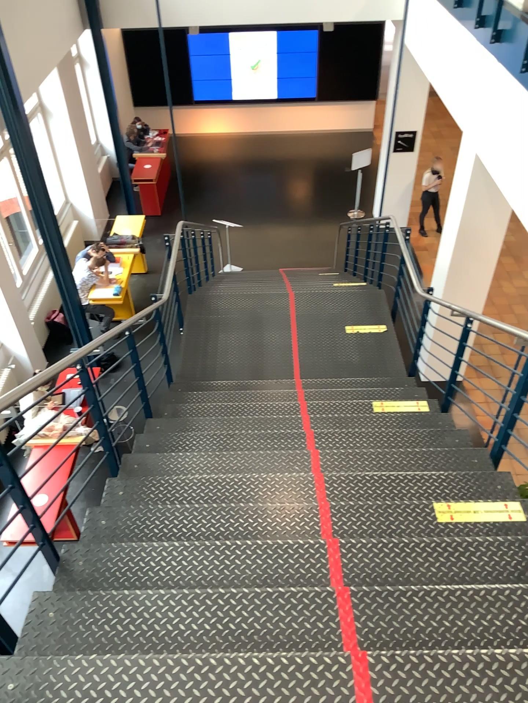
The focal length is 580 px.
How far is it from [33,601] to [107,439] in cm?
124

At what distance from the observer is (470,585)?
219 cm

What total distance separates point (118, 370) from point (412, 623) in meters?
2.25

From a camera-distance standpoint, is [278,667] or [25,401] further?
[25,401]

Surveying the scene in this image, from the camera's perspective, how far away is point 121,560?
2400 mm

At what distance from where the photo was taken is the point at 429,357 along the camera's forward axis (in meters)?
4.64

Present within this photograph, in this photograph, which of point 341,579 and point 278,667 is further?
point 341,579

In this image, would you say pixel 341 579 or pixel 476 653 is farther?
pixel 341 579

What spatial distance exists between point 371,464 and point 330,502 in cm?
50

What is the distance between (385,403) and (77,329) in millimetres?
2395

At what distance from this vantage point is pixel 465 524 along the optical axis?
2646mm

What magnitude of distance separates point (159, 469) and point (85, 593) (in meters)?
1.16

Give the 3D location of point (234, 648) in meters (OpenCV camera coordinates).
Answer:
(-0.09, 0.98, 1.87)

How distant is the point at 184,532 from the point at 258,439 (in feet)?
4.07

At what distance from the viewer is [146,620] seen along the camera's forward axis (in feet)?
6.70

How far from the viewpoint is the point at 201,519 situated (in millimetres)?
2727

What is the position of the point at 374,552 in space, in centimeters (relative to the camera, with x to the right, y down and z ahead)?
(47, 87, 244)

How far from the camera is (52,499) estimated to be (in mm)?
2379

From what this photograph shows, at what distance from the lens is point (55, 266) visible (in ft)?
9.05

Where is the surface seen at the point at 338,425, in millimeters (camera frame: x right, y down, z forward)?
(520, 563, 4012)

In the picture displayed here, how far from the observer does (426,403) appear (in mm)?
4324
